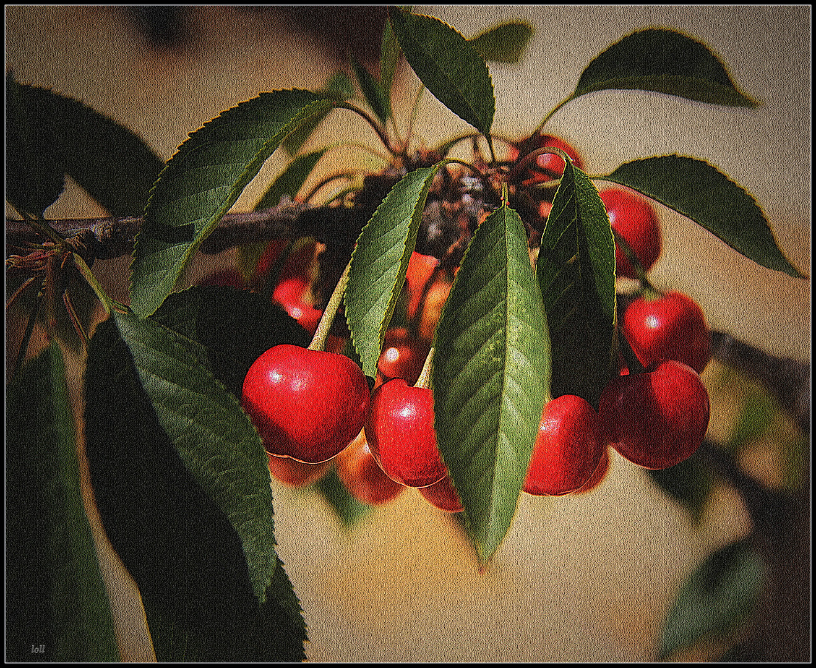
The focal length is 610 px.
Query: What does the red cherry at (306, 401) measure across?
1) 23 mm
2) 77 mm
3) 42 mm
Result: 1
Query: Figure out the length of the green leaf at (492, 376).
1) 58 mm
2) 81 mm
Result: 1
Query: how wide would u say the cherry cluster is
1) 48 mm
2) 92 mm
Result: 2
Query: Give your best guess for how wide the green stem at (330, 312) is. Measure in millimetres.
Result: 2 mm
